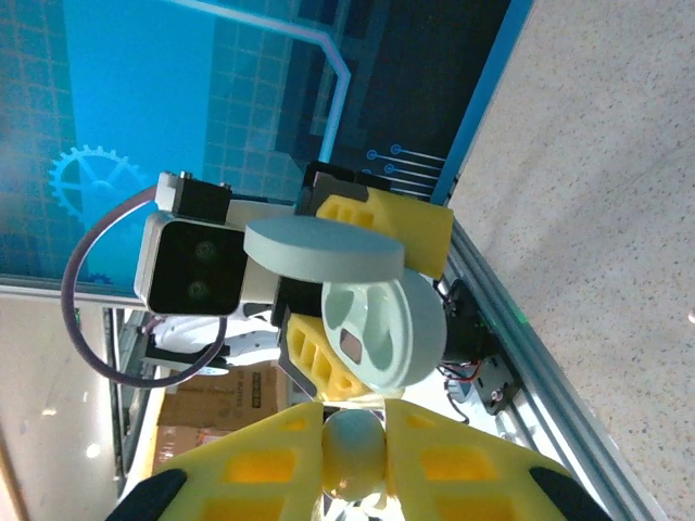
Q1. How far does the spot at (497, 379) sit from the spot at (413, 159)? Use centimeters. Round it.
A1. About 41 centimeters.

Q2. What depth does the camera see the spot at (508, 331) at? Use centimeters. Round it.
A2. About 52 centimeters.

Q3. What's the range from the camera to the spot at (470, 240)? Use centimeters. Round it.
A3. About 64 centimeters.

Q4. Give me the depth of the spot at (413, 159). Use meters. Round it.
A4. About 0.76 meters.

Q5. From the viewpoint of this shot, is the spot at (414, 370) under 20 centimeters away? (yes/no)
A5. Yes.

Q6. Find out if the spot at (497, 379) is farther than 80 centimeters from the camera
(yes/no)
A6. No.

